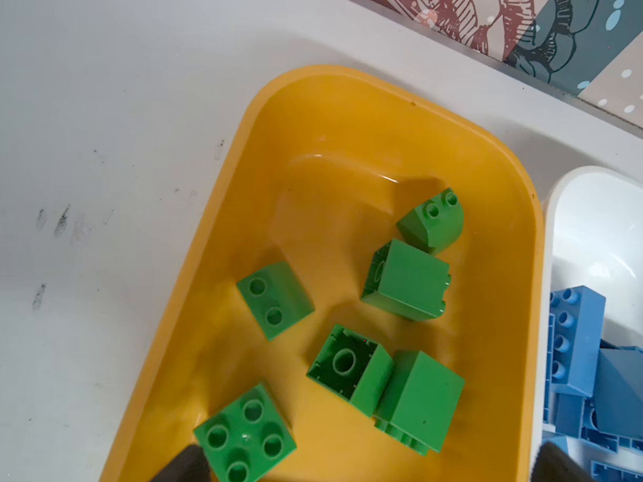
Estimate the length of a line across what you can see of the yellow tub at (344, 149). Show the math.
True span ≈ 16.5 cm
Edges: (175, 285), (531, 422)
Span in pixels = √((531 − 175)² + (422 − 285)²) = 381 px
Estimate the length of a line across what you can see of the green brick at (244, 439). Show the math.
True span ≈ 3.2 cm
Edges: (223, 409), (268, 472)
Span in pixels = √((268 − 223)² + (472 − 409)²) = 77 px
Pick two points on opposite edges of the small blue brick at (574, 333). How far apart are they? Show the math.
True span ≈ 6.5 cm
Edges: (568, 393), (579, 286)
Span in pixels = √((579 − 568)² + (393 − 286)²) = 108 px
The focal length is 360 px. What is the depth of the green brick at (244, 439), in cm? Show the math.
Depth = focal length × true span / span in pixels = 360 × 3.2 / 77 = 15.0 cm
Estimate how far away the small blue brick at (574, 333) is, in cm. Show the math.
Depth = focal length × true span / span in pixels = 360 × 6.5 / 108 = 21.7 cm
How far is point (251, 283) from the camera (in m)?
0.176
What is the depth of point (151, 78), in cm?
21.7
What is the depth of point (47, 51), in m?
0.203
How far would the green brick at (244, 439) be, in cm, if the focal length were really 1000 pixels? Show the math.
Depth = focal length × true span / span in pixels = 1000 × 3.2 / 77 = 41.6 cm
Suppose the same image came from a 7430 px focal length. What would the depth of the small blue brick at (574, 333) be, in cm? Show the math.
Depth = focal length × true span / span in pixels = 7430 × 6.5 / 108 = 447.2 cm
